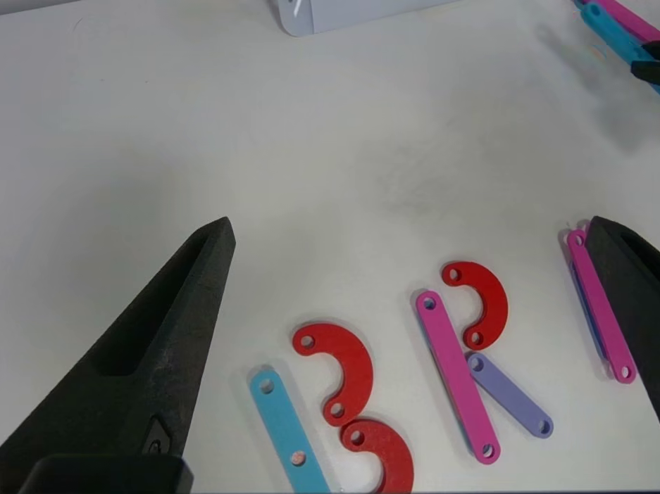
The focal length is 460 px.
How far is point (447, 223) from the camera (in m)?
0.362
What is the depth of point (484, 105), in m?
0.394
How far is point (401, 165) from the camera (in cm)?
36.2
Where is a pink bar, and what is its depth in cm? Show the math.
Location: (429, 305)
Opposite edges: (424, 292), (490, 463)
Size in pixels = sqrt((490 - 424)**2 + (463 - 292)**2) = 183 px
Actual size ~ 13.0 cm
Depth = focal length * actual size / size in pixels = 460 * 13.0 / 183 = 32.7 cm
